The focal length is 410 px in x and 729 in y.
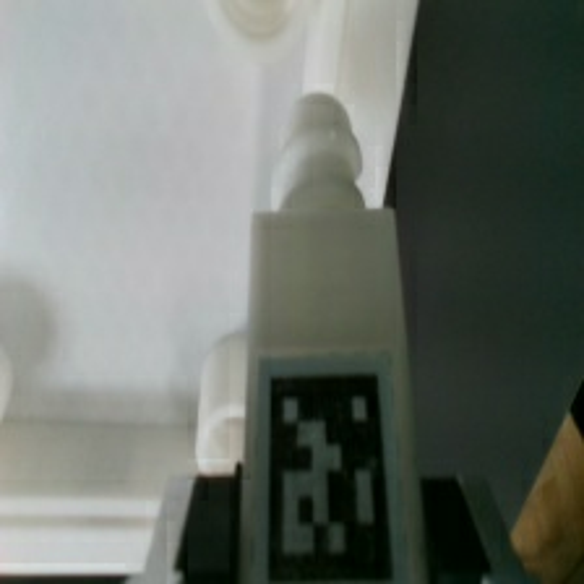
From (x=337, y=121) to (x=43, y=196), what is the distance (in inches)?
4.82

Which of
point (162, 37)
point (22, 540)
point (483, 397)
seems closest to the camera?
point (162, 37)

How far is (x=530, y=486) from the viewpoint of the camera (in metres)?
0.260

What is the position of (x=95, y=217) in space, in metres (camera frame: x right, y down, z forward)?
(-0.079, -0.015, 0.163)

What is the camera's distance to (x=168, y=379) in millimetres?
196

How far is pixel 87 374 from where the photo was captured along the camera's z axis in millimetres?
189

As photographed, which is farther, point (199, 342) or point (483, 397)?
point (483, 397)

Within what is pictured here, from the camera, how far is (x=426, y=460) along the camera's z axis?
238mm

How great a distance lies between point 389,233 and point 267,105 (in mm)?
85

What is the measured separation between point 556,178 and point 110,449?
0.214 m

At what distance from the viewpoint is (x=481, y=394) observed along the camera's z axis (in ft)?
0.738

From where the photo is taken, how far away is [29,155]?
0.498 feet

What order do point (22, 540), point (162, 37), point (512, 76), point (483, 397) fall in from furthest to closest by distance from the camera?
point (483, 397) → point (22, 540) → point (512, 76) → point (162, 37)

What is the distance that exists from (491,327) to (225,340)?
0.133m

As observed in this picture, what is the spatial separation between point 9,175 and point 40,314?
37 mm

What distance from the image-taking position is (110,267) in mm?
172

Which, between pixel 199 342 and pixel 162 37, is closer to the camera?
pixel 162 37

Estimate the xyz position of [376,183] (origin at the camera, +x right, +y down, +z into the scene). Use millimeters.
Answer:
(27, -19, 136)

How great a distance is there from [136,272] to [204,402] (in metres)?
0.043

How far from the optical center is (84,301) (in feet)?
0.577

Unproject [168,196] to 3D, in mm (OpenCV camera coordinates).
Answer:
(-51, -20, 164)

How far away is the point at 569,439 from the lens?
4.814 ft

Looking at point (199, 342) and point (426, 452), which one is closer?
point (199, 342)
